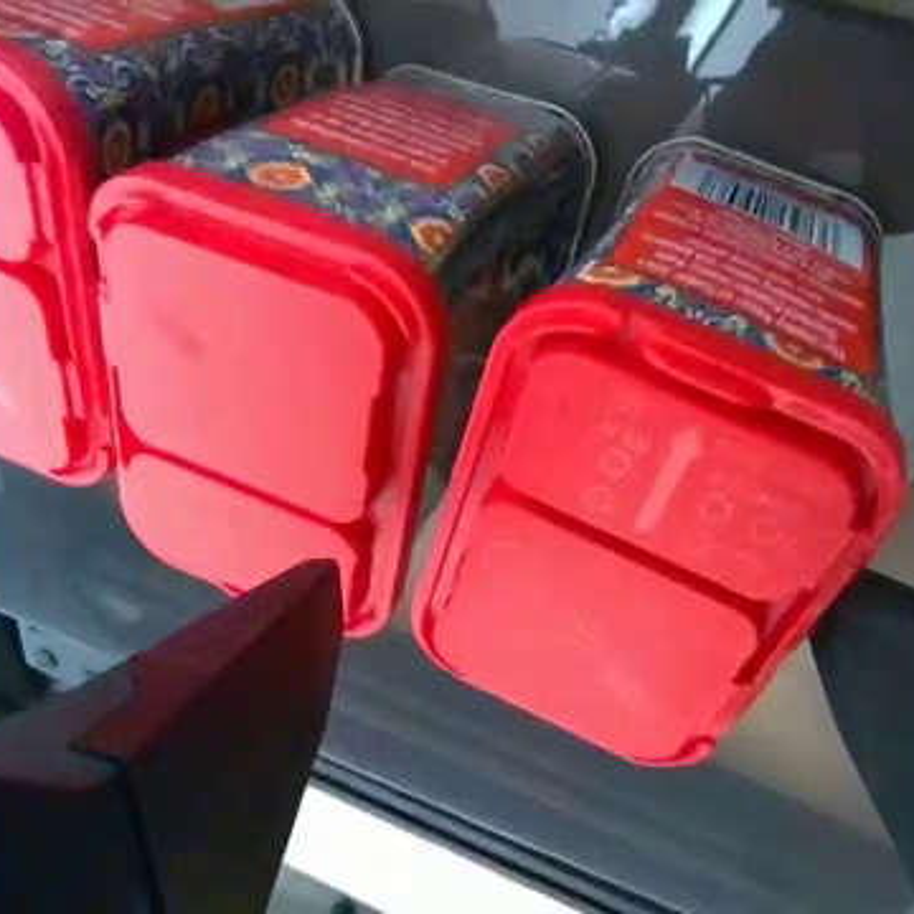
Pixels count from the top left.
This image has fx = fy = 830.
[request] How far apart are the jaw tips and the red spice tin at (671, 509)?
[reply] Close to 3 cm.
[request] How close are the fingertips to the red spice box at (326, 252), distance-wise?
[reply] I'd put it at 6 cm.
